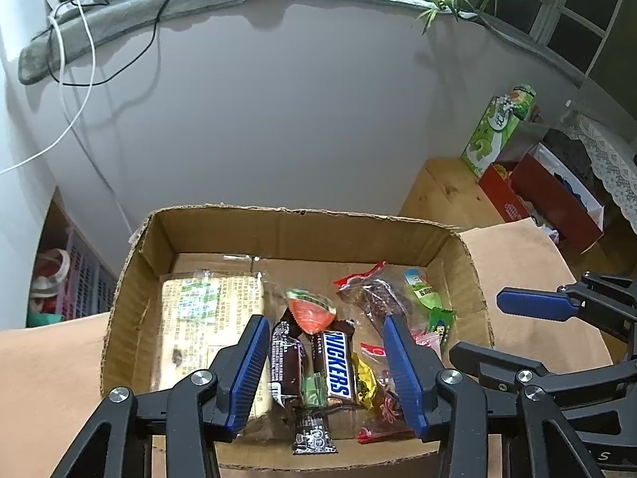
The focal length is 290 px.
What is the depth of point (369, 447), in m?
0.157
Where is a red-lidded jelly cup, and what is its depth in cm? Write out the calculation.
Pixel: (311, 313)
Edges: (302, 289), (324, 330)
Size in the image = sqrt((324 - 302)^2 + (330 - 289)^2) = 47 px
Physical size: about 3.6 cm
Distance from the camera = focal length * physical size / size in the image = 290 * 3.6 / 47 = 22.2 cm
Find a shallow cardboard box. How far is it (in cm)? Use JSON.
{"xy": [304, 227], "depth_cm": 22.8}
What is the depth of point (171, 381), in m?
0.156
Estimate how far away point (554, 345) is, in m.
0.247
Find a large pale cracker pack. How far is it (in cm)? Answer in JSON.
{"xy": [209, 310], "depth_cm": 18.5}
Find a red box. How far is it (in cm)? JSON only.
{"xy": [549, 196], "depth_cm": 59.0}
